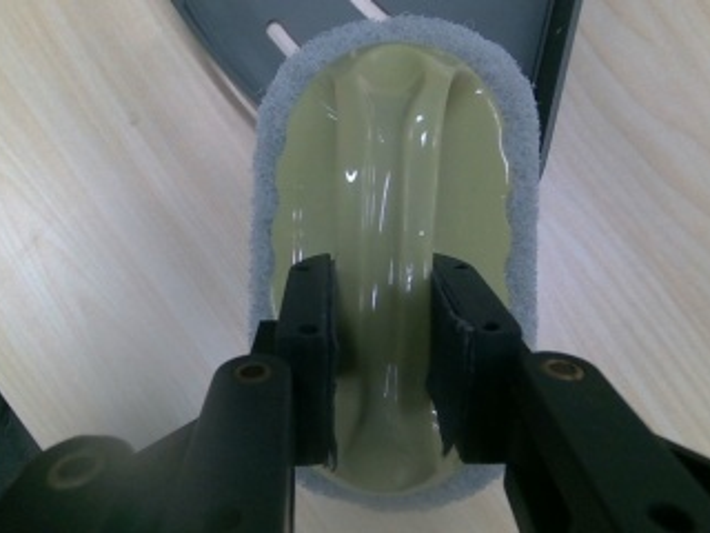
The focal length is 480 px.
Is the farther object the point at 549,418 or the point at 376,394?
the point at 376,394

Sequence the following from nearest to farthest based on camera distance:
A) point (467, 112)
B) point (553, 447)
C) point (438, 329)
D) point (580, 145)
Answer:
point (553, 447), point (438, 329), point (467, 112), point (580, 145)

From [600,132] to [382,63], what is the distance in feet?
0.587

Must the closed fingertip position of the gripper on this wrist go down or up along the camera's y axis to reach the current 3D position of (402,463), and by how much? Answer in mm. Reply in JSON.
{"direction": "down", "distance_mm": 34}

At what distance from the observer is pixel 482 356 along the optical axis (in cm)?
7.7

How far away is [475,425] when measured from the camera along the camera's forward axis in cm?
8.0

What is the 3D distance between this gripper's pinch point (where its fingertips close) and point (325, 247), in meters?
0.028

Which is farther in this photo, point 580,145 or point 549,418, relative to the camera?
point 580,145

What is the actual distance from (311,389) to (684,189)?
239 mm

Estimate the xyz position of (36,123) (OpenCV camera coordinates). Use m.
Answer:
(-0.165, -0.074, 0.242)

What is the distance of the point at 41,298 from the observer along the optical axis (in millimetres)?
250

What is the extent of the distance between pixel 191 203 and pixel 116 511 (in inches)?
8.22

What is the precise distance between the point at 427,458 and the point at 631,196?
198 mm

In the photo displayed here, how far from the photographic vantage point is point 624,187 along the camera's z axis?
23.9cm

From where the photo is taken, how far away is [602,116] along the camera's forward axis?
236 mm

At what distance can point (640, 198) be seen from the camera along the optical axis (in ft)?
0.787

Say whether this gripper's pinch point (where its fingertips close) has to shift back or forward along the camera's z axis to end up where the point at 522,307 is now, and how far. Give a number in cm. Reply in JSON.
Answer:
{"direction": "forward", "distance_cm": 3.8}

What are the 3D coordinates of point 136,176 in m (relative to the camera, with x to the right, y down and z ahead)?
(-0.113, -0.046, 0.243)

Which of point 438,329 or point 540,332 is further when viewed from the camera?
point 540,332

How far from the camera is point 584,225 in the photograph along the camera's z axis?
0.794 feet

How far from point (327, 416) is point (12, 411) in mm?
401

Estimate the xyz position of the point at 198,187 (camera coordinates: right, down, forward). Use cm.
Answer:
(-8.0, -4.0, 24.3)

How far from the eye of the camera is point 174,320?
25.0 centimetres

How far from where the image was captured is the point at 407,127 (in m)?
0.096

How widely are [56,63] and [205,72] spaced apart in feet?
0.256

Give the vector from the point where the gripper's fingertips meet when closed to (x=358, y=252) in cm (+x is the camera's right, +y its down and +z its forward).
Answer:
(-0.3, -0.9, -1.6)

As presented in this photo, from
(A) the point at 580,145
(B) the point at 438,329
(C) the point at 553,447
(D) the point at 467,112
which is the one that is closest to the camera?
(C) the point at 553,447
